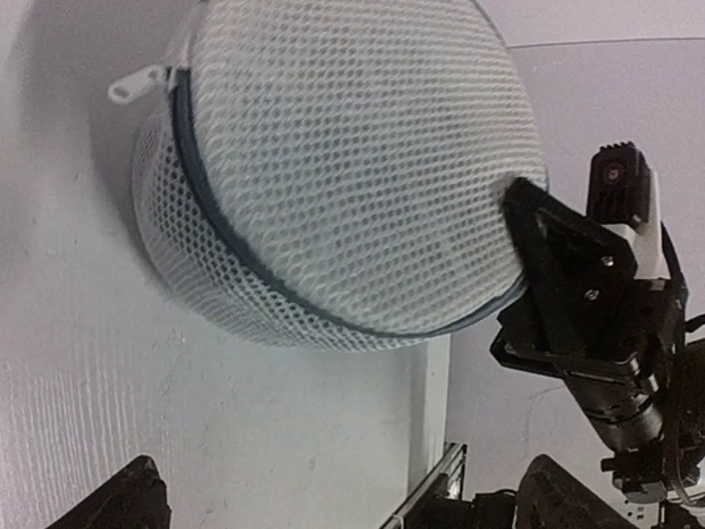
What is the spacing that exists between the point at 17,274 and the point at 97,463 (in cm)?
9.4

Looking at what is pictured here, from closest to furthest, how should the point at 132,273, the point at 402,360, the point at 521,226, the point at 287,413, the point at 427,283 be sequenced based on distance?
the point at 427,283 → the point at 521,226 → the point at 132,273 → the point at 287,413 → the point at 402,360

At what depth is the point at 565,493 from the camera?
7.5cm

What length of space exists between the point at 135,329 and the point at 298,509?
0.713 ft

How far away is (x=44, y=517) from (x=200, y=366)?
121 millimetres

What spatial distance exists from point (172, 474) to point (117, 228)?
13.4 centimetres

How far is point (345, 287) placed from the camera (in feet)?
0.471

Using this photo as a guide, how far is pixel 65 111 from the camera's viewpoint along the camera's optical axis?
6.35 inches

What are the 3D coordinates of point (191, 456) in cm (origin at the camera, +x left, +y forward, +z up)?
(9.1, 23.0, -11.0)

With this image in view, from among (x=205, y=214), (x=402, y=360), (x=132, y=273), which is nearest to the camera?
(x=205, y=214)

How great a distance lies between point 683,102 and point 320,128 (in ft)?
2.672

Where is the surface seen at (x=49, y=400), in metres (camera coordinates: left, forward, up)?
(0.127, 0.155, -0.058)

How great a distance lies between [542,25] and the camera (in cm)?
69.0

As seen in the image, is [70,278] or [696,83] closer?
[70,278]

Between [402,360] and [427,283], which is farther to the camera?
[402,360]

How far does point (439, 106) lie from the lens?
170 mm

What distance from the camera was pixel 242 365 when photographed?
0.274 meters

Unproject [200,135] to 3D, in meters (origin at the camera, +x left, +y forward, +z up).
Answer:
(0.044, 0.123, 0.037)

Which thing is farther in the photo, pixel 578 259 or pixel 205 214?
pixel 578 259

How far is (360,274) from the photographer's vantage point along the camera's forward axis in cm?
14.7

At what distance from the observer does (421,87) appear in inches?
6.55

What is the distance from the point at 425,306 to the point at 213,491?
18.7 cm

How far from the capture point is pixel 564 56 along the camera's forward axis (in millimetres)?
735
